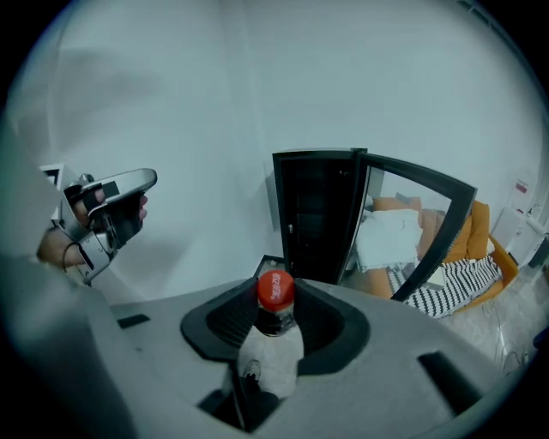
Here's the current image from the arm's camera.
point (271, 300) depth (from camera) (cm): 9.3
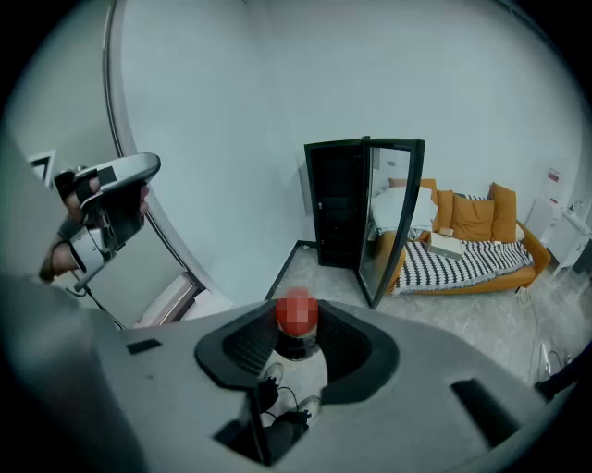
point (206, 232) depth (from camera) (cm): 55.4
